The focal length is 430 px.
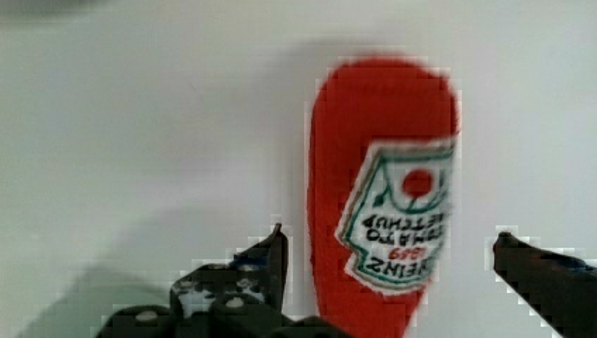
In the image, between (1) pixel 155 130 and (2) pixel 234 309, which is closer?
(2) pixel 234 309

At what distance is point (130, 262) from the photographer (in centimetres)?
20.9

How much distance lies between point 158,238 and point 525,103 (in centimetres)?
19.2

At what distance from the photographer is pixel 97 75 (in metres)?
0.205

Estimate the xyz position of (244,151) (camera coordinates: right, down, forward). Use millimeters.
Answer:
(-30, -6, 211)

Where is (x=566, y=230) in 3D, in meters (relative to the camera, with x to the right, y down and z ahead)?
(0.130, 0.033, 0.216)

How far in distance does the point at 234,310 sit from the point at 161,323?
0.016 m

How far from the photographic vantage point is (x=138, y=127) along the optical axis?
0.208m

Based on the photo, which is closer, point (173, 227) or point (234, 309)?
point (234, 309)

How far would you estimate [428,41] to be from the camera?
0.705ft

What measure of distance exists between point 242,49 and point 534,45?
0.472 feet

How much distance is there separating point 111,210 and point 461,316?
177mm

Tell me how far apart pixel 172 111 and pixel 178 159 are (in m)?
0.023

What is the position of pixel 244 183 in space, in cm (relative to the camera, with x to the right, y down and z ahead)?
(-3.0, 0.9, 21.1)

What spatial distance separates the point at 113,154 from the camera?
0.684 ft

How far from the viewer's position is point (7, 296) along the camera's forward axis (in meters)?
0.205

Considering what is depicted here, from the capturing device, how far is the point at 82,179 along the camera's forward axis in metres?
0.208

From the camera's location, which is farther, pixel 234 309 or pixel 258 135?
pixel 258 135

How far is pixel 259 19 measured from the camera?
0.687ft

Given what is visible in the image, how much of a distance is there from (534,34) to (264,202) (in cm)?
15.7

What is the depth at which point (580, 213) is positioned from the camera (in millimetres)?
217
